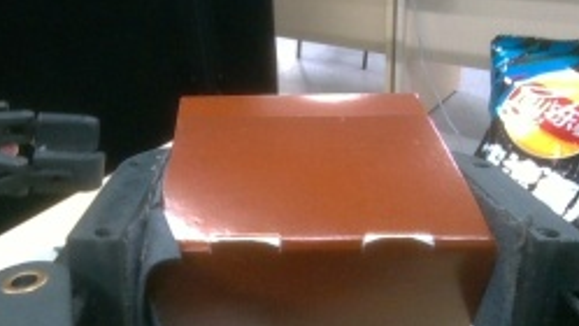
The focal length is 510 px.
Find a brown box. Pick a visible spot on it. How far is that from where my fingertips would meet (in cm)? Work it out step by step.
Where the fingertips would meet: at (297, 180), depth ≈ 11.2 cm
Brown box: at (317, 296), depth ≈ 7.8 cm
Forward = object depth − fingertip depth = 7.8 − 11.2 = -3.4 cm
Right of the fingertips ≈ 0.0 cm
Down from the fingertips ≈ 1.6 cm
Distance = √(forward² + right² + down²) = √((-3.4)² + 0.0² + 1.6²) = 3.8 cm
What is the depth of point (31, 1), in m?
1.231
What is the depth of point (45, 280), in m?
0.066
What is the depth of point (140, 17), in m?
1.464
